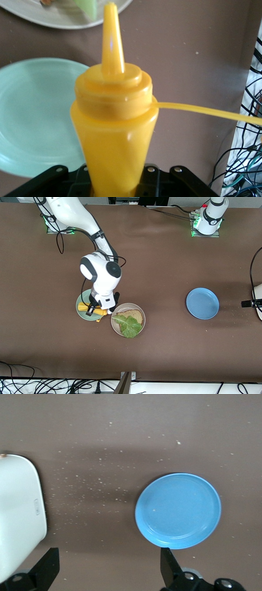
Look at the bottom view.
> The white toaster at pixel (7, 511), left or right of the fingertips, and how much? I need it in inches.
left 7.5 in
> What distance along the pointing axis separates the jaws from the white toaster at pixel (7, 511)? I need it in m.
roughly 0.135 m
